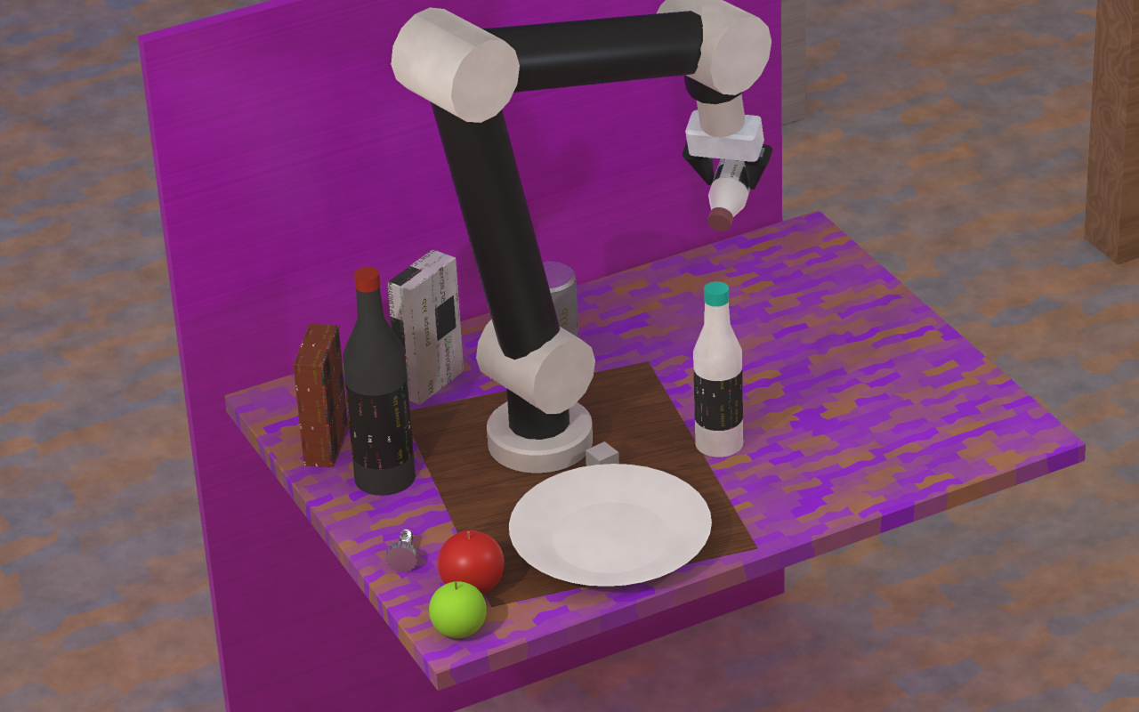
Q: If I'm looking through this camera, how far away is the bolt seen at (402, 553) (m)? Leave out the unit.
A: 3.86
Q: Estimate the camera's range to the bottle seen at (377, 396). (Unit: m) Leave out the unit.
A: 3.93
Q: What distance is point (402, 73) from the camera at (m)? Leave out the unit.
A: 3.71
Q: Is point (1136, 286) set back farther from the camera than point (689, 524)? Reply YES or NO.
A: YES
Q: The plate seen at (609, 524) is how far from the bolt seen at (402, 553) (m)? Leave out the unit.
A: 0.26
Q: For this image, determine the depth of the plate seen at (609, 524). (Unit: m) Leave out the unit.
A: 3.93
